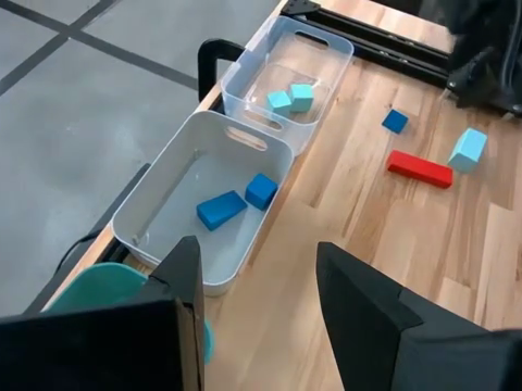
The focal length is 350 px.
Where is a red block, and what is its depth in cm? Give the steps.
Position in the image: (407, 164)
Edge pixels: (389, 159), (452, 179)
Size in the image = sqrt((452 - 389)^2 + (179 - 159)^2) = 66 px
Physical size ≈ 9.3 cm
Depth = focal length * physical size / size in the image = 350 * 9.3 / 66 = 49.3 cm
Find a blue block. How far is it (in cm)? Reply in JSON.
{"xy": [221, 207], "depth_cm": 43.7}
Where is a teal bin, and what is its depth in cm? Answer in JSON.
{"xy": [109, 282], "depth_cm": 35.9}
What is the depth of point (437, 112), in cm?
57.9
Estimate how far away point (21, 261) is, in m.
1.223
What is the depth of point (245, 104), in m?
0.459
